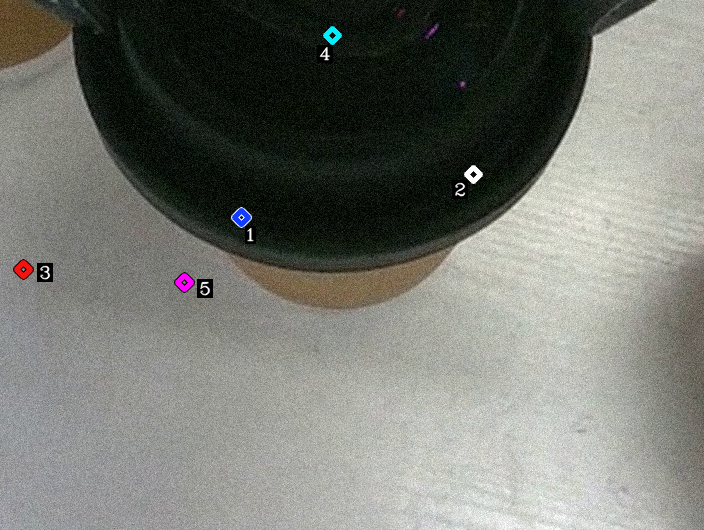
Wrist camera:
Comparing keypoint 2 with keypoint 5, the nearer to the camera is keypoint 2.
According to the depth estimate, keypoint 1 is 5in from the camera.
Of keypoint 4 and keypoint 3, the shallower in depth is keypoint 4.
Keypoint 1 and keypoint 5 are 4in apart.
